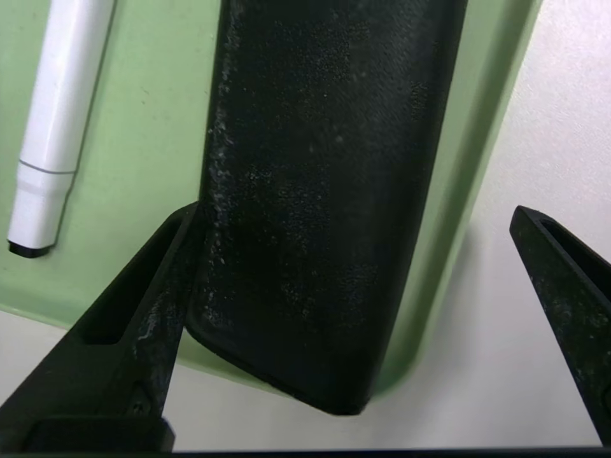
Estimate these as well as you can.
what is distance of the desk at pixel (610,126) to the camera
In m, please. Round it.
0.13

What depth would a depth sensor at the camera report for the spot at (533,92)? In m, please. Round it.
0.13

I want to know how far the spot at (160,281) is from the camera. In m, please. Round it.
0.09

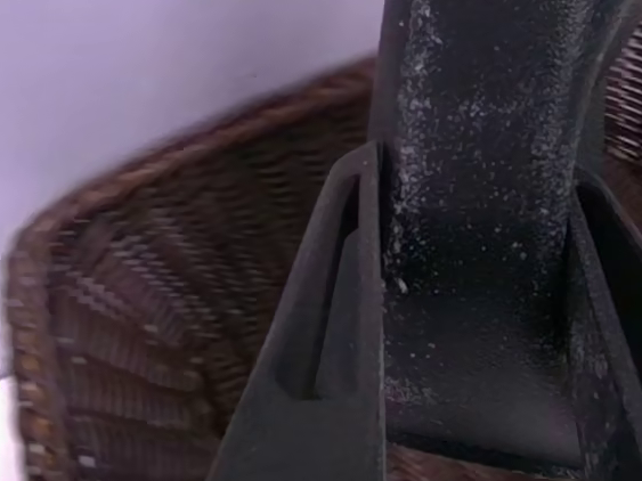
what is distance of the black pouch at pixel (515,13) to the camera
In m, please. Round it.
0.09

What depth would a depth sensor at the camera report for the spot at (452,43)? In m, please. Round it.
0.10

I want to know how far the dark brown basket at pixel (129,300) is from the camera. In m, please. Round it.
0.31

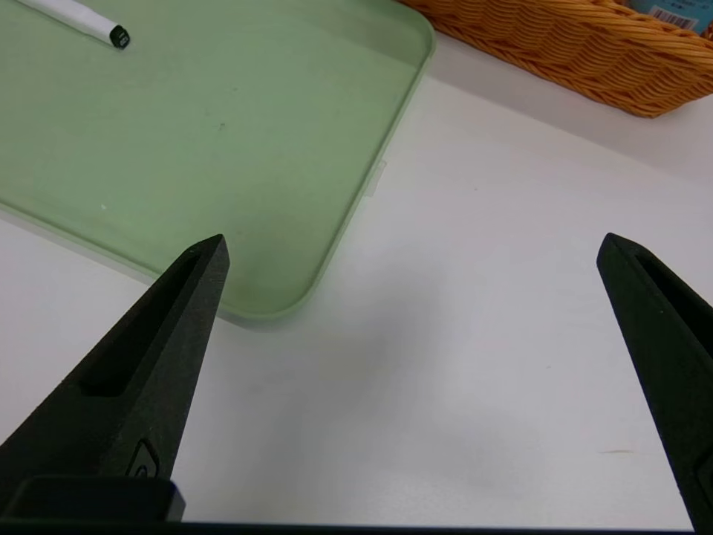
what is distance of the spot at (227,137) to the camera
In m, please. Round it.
0.32

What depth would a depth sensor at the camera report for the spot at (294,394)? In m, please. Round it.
0.27

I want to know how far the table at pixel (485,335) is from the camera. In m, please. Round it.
0.29

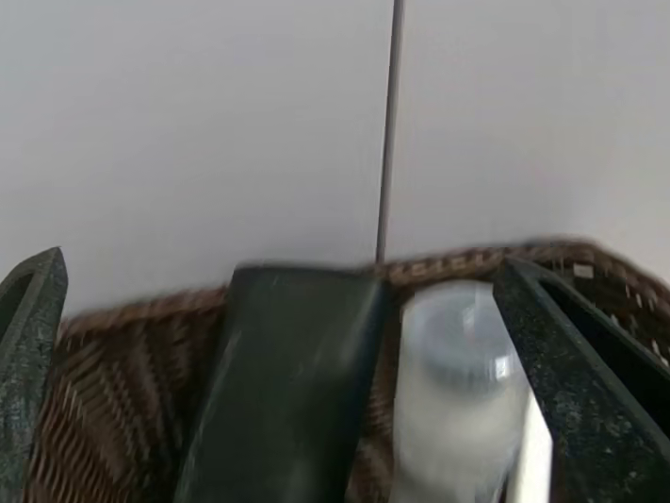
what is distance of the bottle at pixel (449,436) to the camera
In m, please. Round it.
0.20

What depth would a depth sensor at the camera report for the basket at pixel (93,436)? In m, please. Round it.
0.27

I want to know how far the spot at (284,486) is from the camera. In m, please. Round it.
0.23

